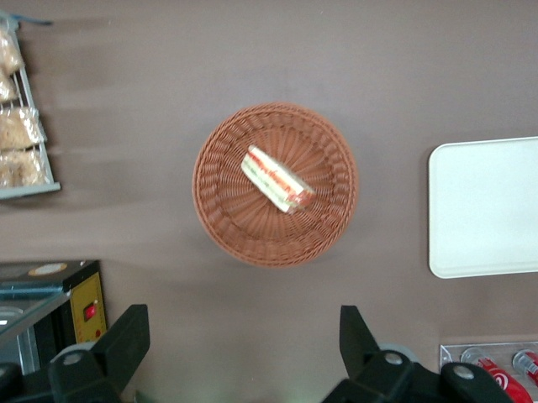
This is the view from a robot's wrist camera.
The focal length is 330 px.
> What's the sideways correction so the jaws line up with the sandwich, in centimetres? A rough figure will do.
2 cm to the right
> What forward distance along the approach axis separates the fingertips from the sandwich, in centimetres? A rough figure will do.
37 cm
